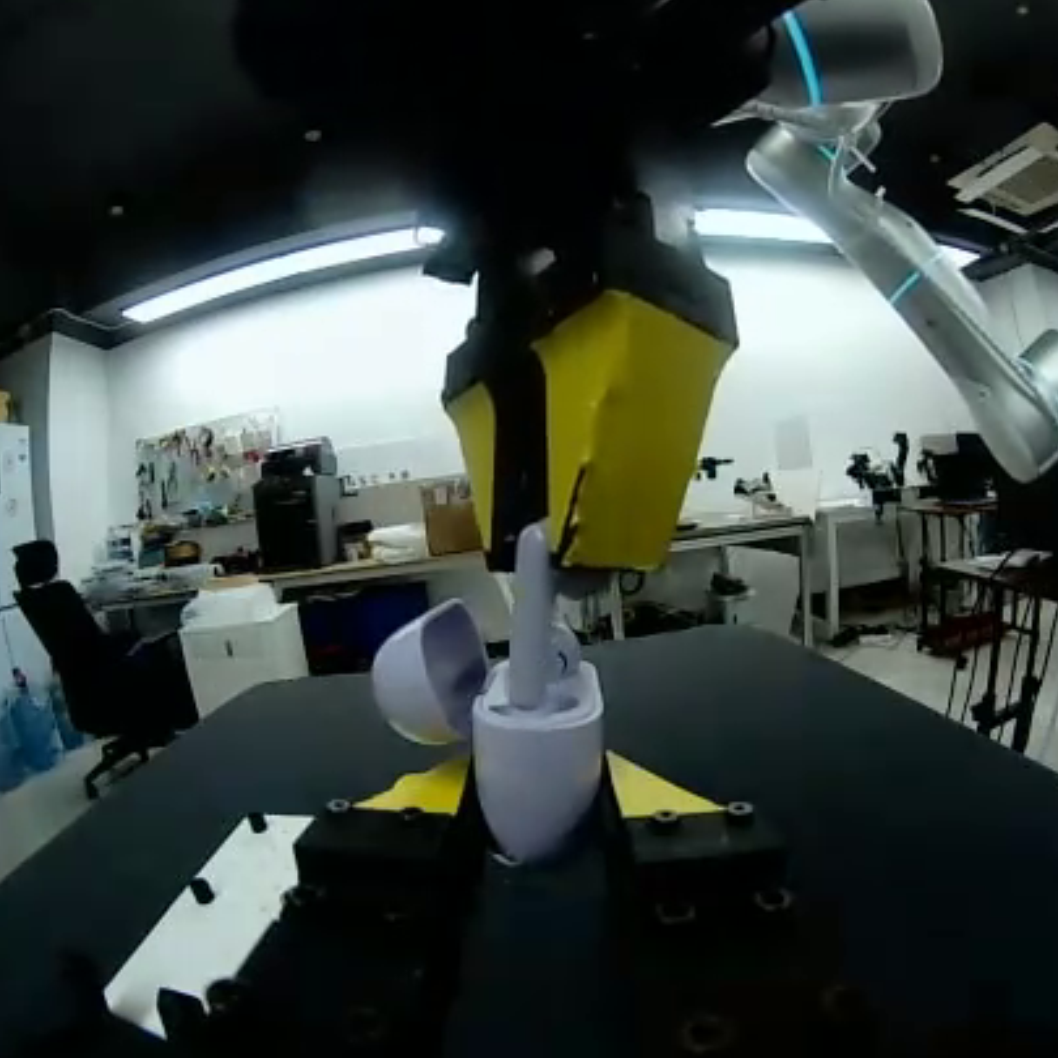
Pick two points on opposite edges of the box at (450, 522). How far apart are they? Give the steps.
Real size ≈ 31.9 cm
Edge pixels: (444, 483), (456, 552)
Apparent size = sqrt((456 - 444)^2 + (552 - 483)^2) = 70 px
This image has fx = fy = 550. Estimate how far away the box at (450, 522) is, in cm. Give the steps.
Distance = focal length * real size / apparent size = 550 * 31.9 / 70 = 250.6 cm
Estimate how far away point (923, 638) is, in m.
2.363
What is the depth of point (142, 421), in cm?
297.0
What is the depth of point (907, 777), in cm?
27.5
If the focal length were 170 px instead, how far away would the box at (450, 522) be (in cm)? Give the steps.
Distance = focal length * real size / apparent size = 170 * 31.9 / 70 = 77.5 cm
